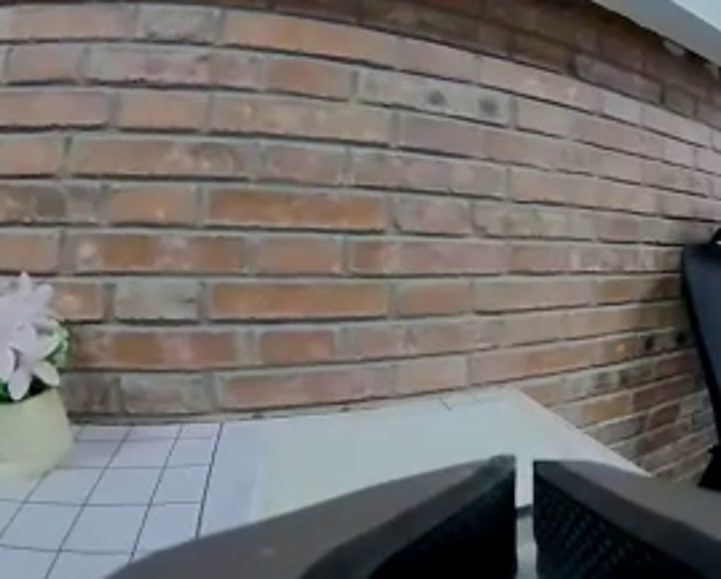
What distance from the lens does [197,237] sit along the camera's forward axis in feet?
1.742

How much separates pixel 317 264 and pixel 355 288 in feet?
0.195

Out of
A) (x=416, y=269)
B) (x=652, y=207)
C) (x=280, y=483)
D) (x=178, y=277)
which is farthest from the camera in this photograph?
(x=652, y=207)

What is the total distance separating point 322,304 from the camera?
0.564 m

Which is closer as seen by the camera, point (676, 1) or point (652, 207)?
point (676, 1)

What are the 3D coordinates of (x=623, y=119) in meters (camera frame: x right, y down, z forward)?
(0.467, -0.324, 0.600)

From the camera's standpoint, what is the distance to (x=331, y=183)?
547mm

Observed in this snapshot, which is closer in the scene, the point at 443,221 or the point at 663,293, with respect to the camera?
the point at 443,221

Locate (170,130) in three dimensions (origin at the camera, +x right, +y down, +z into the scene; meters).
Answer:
(-0.249, -0.192, 0.510)

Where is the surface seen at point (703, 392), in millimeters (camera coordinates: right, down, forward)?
(796, 277, 727)

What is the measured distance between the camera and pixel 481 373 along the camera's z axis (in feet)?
2.014

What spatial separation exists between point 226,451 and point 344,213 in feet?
1.066

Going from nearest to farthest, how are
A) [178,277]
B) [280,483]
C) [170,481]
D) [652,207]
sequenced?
1. [280,483]
2. [170,481]
3. [178,277]
4. [652,207]

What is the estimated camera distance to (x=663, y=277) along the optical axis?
65.7cm

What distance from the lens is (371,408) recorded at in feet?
1.942

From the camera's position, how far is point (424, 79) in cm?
54.5

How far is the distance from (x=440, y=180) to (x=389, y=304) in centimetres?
19.2

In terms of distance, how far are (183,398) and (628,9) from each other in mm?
925

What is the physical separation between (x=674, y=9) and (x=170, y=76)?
0.788 metres

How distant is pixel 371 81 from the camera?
0.536 metres

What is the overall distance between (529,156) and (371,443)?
1.611 feet

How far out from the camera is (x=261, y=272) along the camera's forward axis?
1.798ft

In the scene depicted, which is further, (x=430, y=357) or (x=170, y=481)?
(x=430, y=357)
